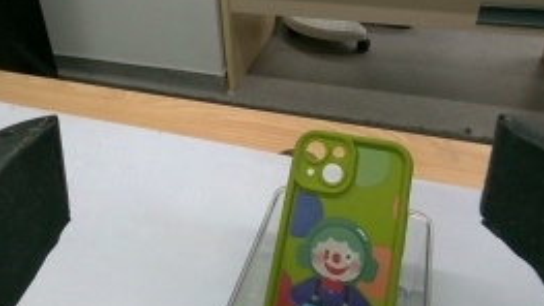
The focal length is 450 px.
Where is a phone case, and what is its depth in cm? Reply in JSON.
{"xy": [334, 273], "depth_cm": 27.2}
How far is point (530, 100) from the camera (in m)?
1.583
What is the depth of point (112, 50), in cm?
183.6
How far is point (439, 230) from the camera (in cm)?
35.7
